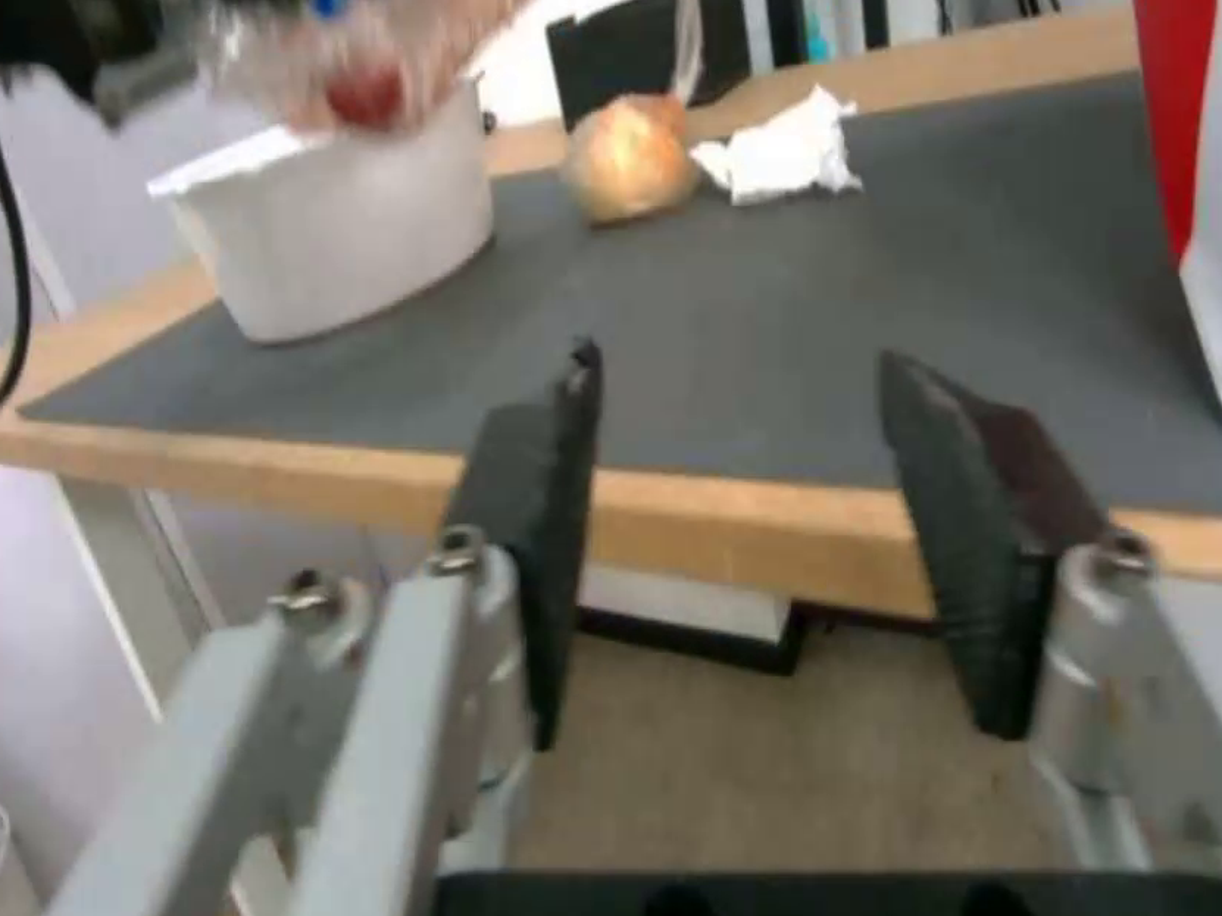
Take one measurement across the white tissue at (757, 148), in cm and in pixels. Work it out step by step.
True size ≈ 10.0 cm
Opposite edges: (693, 157), (843, 137)
Size in the image = √((843 − 693)² + (157 − 137)²) = 151 px
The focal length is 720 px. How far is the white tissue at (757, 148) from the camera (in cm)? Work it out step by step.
Distance from the camera = focal length × true size / size in the image = 720 × 10.0 / 151 = 47.7 cm
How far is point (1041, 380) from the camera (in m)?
0.241
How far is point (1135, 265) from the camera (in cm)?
28.2
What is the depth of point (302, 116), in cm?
29.1
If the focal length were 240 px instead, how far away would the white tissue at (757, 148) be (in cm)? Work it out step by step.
Distance from the camera = focal length × true size / size in the image = 240 × 10.0 / 151 = 15.9 cm
